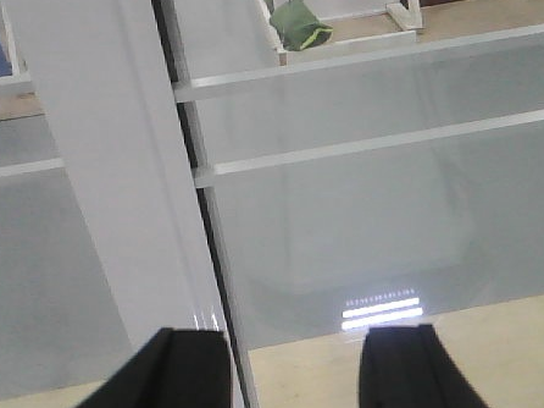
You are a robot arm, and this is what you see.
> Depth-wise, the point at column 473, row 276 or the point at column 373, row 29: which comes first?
Closer: the point at column 373, row 29
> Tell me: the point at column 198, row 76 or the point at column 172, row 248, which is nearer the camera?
The point at column 198, row 76.
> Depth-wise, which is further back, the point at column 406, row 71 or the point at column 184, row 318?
I think the point at column 184, row 318.
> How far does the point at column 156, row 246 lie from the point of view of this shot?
Somewhere near 45.4 centimeters.
